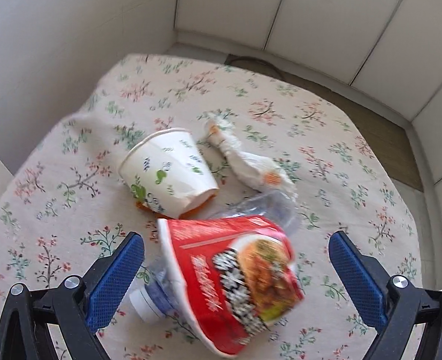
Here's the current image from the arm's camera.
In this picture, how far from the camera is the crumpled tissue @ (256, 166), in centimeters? 24.4
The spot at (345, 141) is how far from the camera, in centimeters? 34.4
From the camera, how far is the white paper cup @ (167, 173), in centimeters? 20.4
